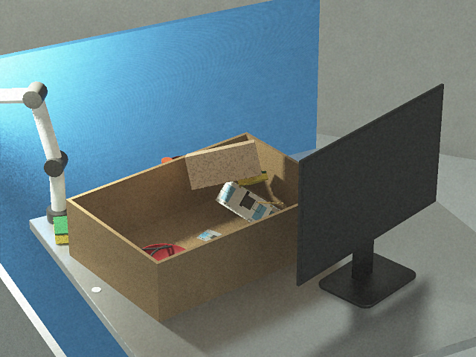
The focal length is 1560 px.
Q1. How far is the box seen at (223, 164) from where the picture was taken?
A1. 4.05 m.

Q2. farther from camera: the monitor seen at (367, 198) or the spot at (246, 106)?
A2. The spot at (246, 106).

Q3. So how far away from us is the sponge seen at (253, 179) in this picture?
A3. 4.20 m.

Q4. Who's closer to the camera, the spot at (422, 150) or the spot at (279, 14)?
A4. The spot at (422, 150).

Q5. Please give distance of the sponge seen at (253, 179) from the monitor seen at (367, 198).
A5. 0.45 m.

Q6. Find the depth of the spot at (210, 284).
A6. 3.90 m.

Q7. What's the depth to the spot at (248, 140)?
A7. 4.34 m.

